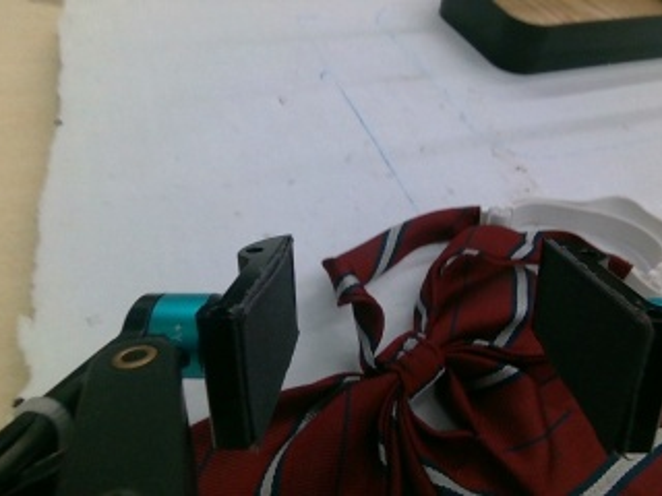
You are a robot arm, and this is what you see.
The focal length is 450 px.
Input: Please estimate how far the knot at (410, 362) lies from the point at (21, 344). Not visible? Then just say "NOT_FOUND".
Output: 4.5 inches
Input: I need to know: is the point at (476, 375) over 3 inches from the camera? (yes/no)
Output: yes
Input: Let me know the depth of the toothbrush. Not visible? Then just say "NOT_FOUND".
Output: NOT_FOUND
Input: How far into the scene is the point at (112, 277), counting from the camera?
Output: 6.2 inches
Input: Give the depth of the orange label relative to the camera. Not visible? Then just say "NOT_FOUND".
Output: NOT_FOUND
